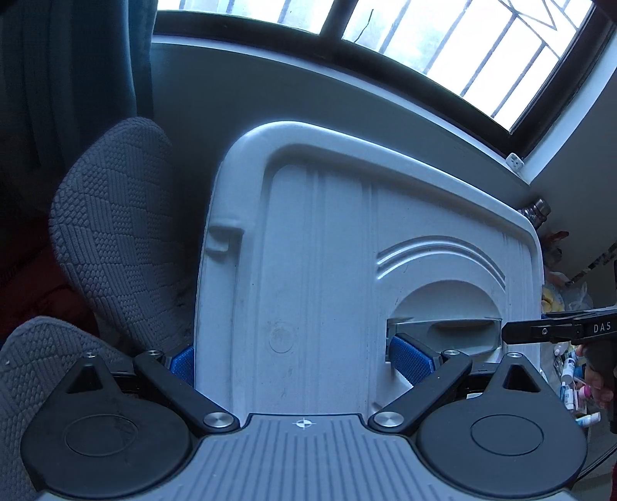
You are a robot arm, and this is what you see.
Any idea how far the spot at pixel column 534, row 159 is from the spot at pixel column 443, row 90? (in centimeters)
40.3
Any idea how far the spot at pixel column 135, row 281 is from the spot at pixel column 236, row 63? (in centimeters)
48.9
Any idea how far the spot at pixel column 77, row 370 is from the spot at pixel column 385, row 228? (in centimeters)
14.7
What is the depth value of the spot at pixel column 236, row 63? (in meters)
0.499
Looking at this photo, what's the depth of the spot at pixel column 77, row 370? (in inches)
2.8
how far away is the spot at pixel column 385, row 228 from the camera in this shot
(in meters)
0.140
